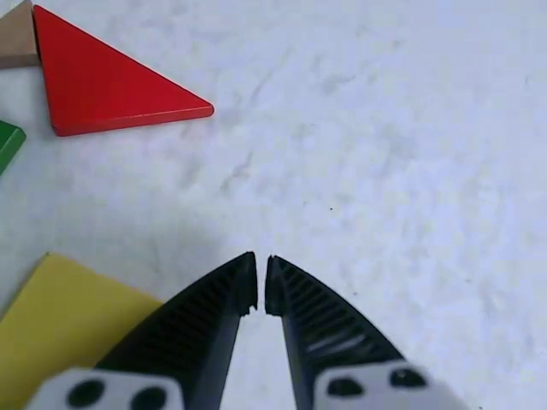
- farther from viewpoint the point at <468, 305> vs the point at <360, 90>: the point at <360, 90>
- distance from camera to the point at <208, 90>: 7.5 in
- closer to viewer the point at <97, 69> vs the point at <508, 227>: the point at <97, 69>
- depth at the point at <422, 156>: 8.2 in
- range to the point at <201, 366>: 3.3 in
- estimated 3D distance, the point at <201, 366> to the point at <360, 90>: 6.8 in
